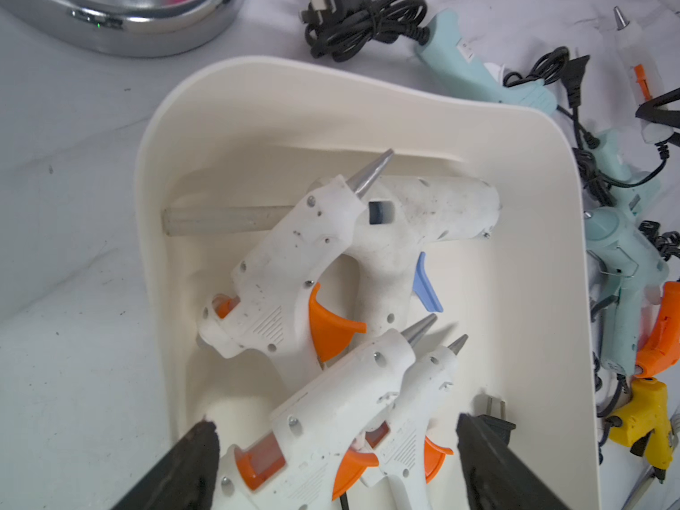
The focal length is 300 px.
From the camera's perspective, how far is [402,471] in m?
0.20

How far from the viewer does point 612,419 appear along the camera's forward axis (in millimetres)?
357

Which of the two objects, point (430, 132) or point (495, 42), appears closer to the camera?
point (430, 132)

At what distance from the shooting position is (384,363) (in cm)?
13.9

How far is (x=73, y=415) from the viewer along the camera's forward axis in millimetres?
138

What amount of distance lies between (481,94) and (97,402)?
0.30 m

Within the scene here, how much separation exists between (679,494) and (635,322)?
370mm

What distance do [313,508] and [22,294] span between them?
6.24 inches

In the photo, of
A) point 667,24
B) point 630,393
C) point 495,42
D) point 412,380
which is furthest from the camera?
point 667,24

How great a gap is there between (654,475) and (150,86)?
0.69 meters

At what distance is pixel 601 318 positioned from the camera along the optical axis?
0.37 metres

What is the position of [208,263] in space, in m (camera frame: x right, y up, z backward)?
(-0.074, -0.005, -0.166)

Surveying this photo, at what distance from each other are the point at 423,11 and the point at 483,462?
0.25 meters

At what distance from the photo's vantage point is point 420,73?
0.24 meters

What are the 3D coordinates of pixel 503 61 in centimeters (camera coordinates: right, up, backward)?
(15.3, 17.0, -29.2)

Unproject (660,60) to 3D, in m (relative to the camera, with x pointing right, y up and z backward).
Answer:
(0.465, 0.266, -0.461)

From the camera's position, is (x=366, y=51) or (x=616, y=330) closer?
(x=366, y=51)

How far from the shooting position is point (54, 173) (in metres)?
0.14

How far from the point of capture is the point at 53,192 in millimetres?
136

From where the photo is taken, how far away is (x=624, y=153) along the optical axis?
1.333 ft

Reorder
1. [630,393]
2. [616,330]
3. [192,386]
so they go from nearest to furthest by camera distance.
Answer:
1. [192,386]
2. [616,330]
3. [630,393]

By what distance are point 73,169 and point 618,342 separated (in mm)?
513

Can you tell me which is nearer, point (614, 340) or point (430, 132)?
point (430, 132)
